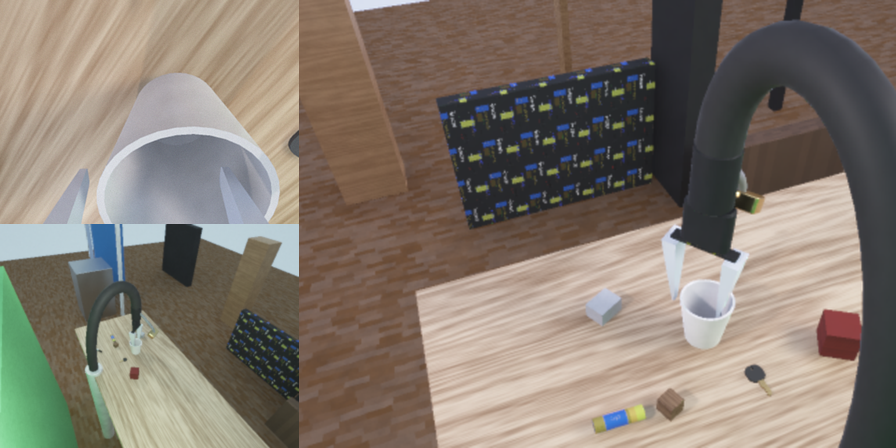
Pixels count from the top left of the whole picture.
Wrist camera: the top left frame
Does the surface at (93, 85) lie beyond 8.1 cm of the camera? yes
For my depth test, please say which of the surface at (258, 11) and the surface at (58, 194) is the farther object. The surface at (58, 194) is farther.
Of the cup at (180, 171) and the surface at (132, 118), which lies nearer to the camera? Closer: the surface at (132, 118)
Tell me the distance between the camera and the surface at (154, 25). 16.3 cm.
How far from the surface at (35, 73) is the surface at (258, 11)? approx 12.7 cm
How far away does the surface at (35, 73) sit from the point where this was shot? 17.7 cm, roughly.
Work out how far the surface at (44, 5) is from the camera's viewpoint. Roughly 15.9 cm.
